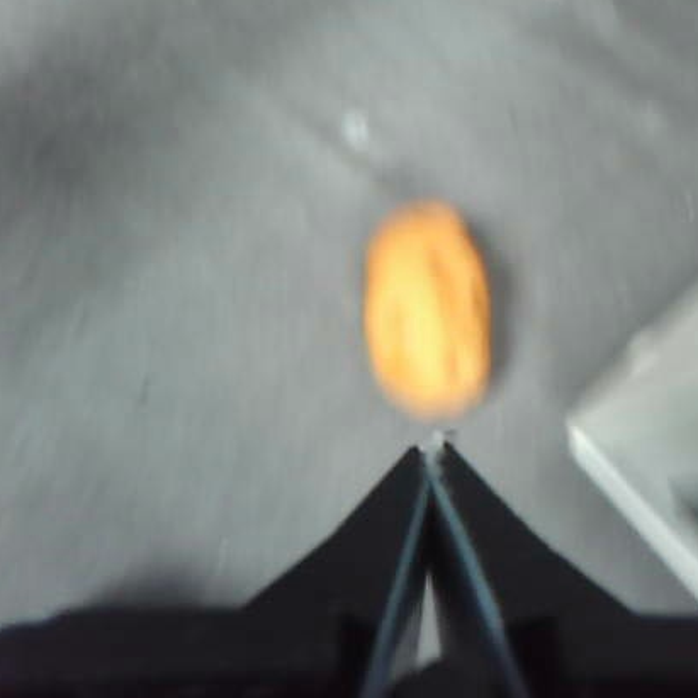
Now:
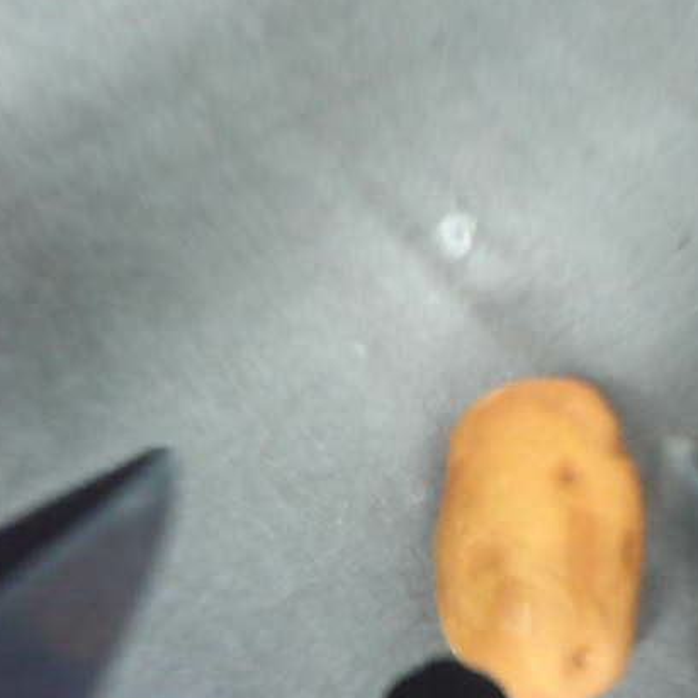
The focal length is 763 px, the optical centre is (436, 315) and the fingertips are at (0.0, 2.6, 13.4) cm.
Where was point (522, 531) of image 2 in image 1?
[412, 296]
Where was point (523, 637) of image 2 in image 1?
[419, 359]
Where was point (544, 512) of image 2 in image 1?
[425, 288]
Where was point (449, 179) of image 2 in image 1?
[346, 90]
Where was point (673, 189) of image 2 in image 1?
[503, 81]
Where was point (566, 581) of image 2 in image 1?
[440, 323]
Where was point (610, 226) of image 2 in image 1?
[461, 112]
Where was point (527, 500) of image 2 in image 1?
[415, 283]
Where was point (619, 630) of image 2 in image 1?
[475, 345]
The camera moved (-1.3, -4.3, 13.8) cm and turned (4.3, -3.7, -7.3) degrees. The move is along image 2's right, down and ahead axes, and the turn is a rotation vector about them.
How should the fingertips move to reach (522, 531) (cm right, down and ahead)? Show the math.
In image 1: (412, 296)
Lens distortion: small
Corrected for the turn = (412, 296) rotated by (-4.3, 3.7, 7.3) degrees = (460, 353)
Disparity in y = 353 − 531 = -178 px
Pixels from centre = 353 − 315 = 38 px
Depth = (focal length × move down − pixels from centre × move ahead) / disparity = (763 × (-4.3) − 38 × 13.8) / (-178) = (-3280.9 − 524.4) / (-178) = -3805.3 / (-178) = 21.4 cm
Right of the camera = (x − centre x) × depth / focal length = (522 − 436) × 21.4 / 763 = 2.4 cm
Down from the camera = (y − centre y) × depth / focal length = (531 − 315) × 21.4 / 763 = 6.1 cm
Offset = (right, down, depth) − fingertips = (2.4, 6.1, 21.4) − (0.0, 2.6, 13.4) = (2.4, 3.5, 8.0) cm
Would the fingertips close on that exact spot? no
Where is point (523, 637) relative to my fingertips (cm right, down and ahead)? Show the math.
In image 1: (419, 359)
Lens distortion: small
Corrected for the turn = (419, 359) rotated by (-4.3, 3.7, 7.3) degrees = (459, 417)
Disparity in y = 417 − 637 = -220 px
Pixels from centre = 417 − 315 = 102 px
Depth = (focal length × move down − pixels from centre × move ahead) / disparity = (763 × (-4.3) − 102 × 13.8) / (-220) = (-3280.9 − 1407.6) / (-220) = -4688.5 / (-220) = 21.3 cm
Right of the camera = (x − centre x) × depth / focal length = (523 − 436) × 21.3 / 763 = 2.4 cm
Down from the camera = (y − centre y) × depth / focal length = (637 − 315) × 21.3 / 763 = 9.0 cm
Offset = (right, down, depth) − fingertips = (2.4, 9.0, 21.3) − (0.0, 2.6, 13.4) = (2.4, 6.4, 7.9) cm
Would the fingertips close on that exact spot? no
